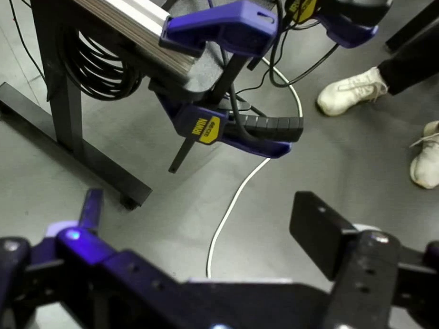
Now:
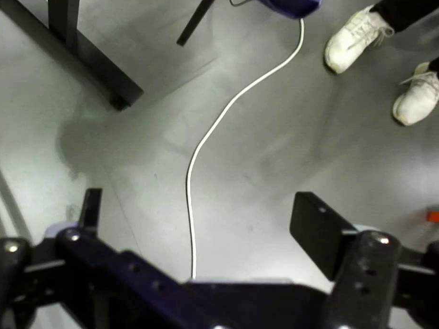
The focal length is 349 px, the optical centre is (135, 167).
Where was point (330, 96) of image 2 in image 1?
[341, 168]
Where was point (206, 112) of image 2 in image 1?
[217, 200]
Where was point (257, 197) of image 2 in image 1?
hidden
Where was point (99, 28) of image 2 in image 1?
[103, 132]
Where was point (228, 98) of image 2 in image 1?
[237, 183]
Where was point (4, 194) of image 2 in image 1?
hidden
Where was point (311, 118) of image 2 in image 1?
[326, 193]
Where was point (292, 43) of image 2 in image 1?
hidden
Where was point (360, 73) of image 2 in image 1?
[367, 141]
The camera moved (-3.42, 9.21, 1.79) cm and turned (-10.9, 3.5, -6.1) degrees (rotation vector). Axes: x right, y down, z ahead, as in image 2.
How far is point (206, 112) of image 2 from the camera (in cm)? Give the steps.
Match in image 1: (217, 200)
Lens distortion: small
Corrected for the turn = (217, 200) rotated by (10.9, -3.5, 6.1) degrees = (194, 141)
Disparity in y = 141 - 112 = 29 px
Pixels from centre = 141 - 167 = -26 px
Depth = (focal length · move down - pixels from centre · move ahead) / disparity = (349 · 9.21 - (-26) · 1.79) / 29 = (3214.29 - (-46.54)) / 29 = 3260.83 / 29 = 112.4 cm
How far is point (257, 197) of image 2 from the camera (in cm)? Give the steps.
Match in image 1: hidden, so can't triangulate
Estimated depth ≈ 113.5 cm
